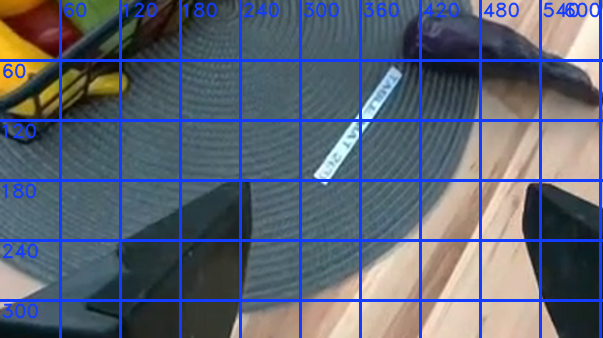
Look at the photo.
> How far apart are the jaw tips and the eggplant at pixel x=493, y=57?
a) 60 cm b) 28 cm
b)
